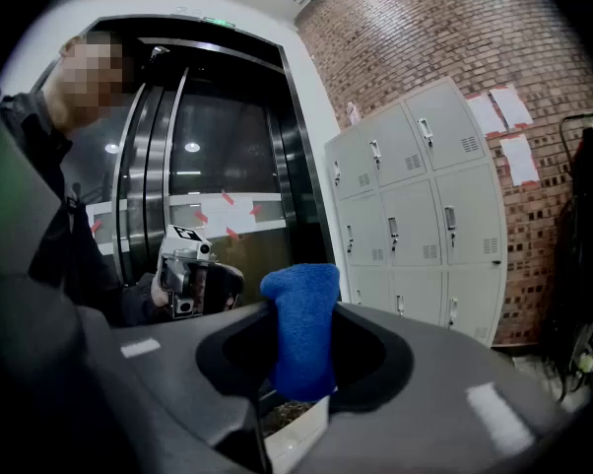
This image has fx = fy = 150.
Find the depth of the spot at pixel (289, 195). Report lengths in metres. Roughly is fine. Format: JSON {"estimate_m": 1.06}
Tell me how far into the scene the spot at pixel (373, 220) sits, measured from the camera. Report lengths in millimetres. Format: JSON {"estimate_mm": 791}
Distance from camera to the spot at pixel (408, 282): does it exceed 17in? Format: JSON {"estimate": true}
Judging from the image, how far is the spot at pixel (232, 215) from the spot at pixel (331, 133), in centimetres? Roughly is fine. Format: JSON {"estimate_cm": 109}
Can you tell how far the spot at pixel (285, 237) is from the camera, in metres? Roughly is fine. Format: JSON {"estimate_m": 1.04}
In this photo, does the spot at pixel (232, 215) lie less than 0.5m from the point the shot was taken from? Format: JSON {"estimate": false}
